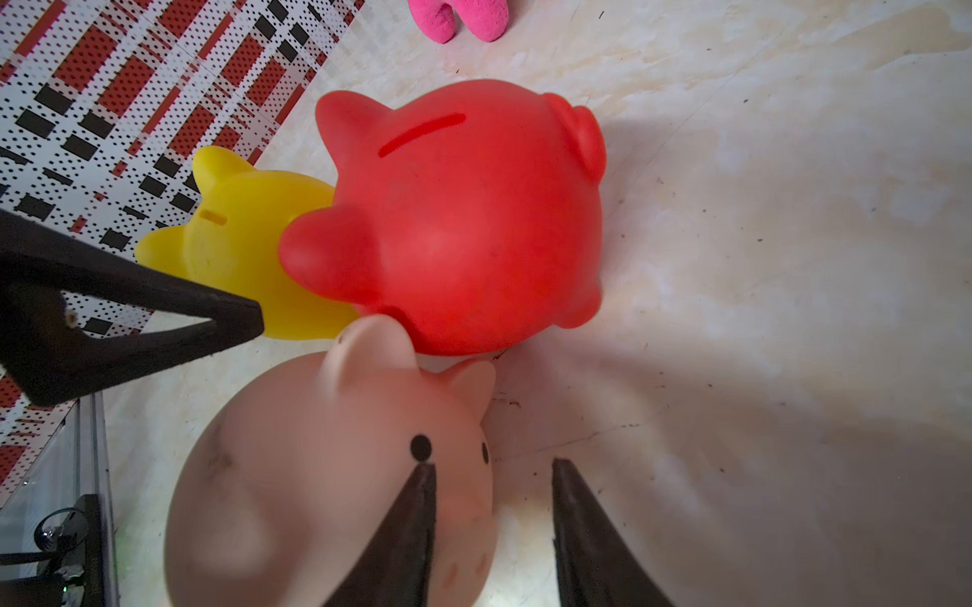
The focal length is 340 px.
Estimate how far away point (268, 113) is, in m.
0.524
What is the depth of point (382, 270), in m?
0.113
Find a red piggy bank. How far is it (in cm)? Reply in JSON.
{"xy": [453, 241], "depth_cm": 10.6}
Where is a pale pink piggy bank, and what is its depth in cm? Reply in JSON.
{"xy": [301, 460], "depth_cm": 9.1}
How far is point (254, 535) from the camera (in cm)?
8.4
